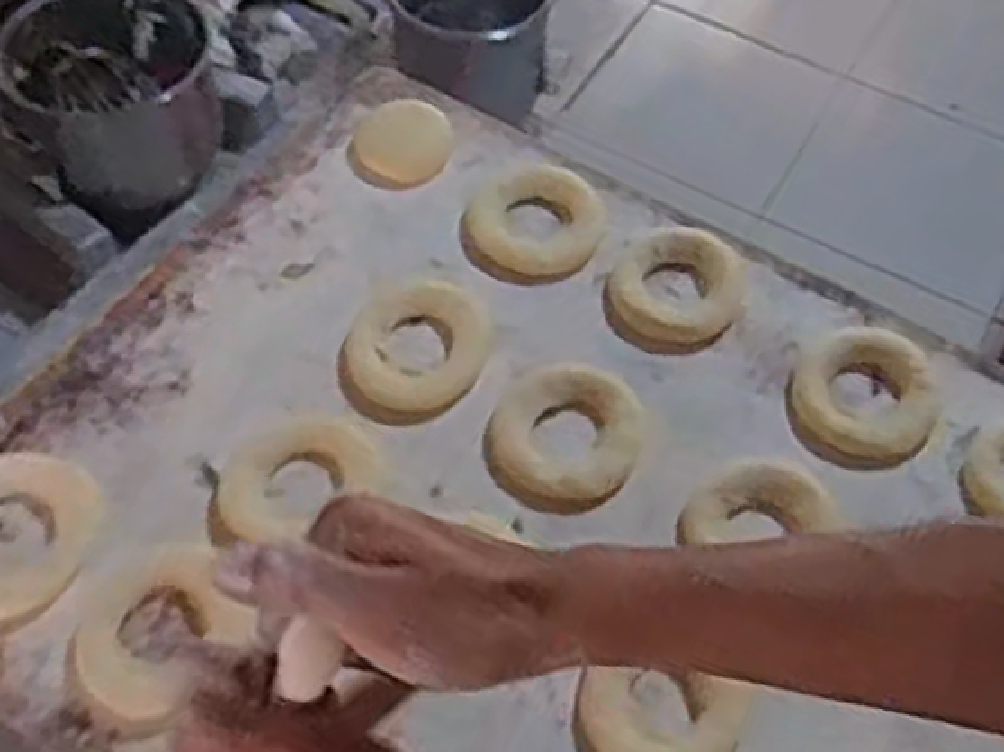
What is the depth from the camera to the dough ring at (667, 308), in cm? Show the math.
Opposite edges: (602, 291), (744, 291)
Actual span across the line of sight ≈ 7.8 cm
Span in the image = 744 - 602 = 142 px
Focal length ≈ 1220 px
Depth = focal length * actual span / span in the image = 1220 * 7.8 / 142 = 67.0 cm
